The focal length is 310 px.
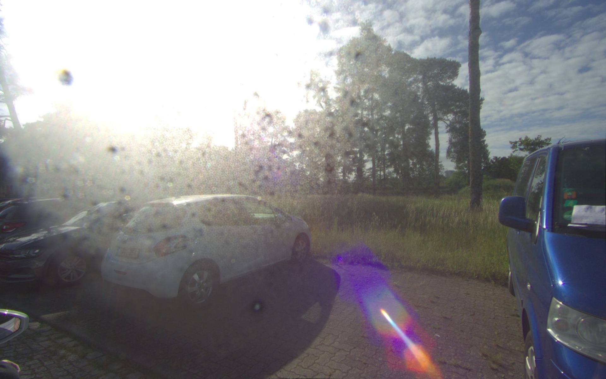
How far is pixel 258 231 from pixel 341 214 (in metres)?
6.34

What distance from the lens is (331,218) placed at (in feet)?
34.4

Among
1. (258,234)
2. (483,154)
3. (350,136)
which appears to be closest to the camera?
(258,234)

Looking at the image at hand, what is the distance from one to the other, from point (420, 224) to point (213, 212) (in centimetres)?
675

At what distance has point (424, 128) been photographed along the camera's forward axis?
135ft

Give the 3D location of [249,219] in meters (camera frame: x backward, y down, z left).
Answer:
(-5.14, 0.38, 0.90)

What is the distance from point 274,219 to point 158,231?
7.05 feet

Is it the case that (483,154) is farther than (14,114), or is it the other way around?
(14,114)

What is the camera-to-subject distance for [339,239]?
740 cm

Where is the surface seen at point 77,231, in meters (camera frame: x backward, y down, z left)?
(-5.53, 0.62, 4.04)

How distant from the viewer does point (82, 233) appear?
5.52 meters

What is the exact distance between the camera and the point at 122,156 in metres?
21.8

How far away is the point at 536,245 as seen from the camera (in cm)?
227

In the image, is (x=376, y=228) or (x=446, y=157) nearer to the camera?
(x=376, y=228)

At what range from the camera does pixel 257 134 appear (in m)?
60.8

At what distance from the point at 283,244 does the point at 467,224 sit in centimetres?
477

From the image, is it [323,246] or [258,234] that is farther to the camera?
[323,246]

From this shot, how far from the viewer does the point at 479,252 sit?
603cm

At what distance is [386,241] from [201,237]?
4278mm

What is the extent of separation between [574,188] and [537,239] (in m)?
0.76

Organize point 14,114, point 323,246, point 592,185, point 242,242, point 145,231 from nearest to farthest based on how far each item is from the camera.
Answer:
point 592,185 → point 145,231 → point 242,242 → point 323,246 → point 14,114

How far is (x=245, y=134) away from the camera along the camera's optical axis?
61.9 m

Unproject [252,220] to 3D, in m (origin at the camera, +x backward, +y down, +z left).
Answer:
(-5.12, 0.41, 0.84)
